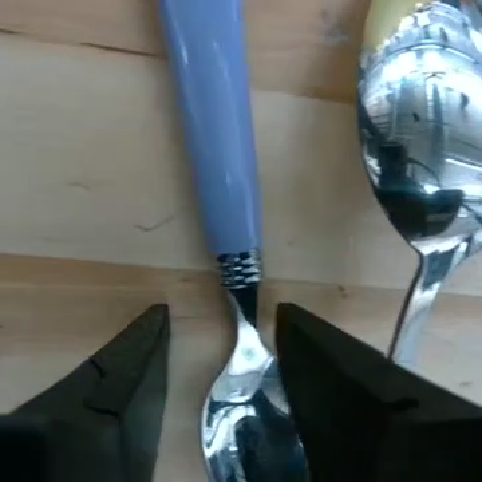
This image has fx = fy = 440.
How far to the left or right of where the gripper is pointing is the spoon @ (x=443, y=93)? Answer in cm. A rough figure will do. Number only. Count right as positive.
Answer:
4
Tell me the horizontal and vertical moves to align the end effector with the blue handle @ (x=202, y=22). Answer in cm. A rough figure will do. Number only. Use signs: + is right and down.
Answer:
-1, -7
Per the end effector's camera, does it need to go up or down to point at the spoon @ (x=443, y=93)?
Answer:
up
